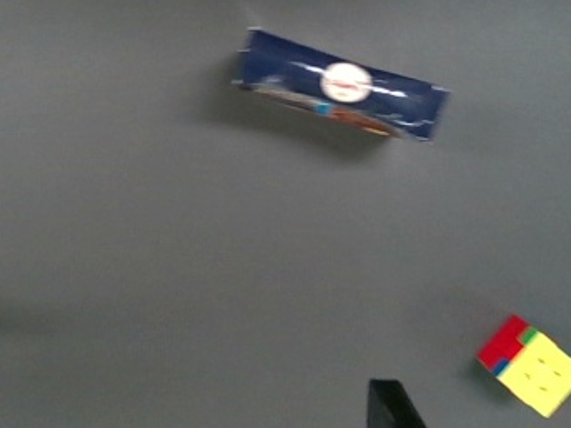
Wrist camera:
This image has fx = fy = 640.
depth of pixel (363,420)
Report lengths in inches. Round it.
26 inches
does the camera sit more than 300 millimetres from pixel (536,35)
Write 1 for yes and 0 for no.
1
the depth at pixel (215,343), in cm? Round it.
63 centimetres
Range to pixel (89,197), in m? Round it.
0.59 metres
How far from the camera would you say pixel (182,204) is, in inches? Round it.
24 inches
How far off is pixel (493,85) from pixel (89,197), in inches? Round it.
16 inches
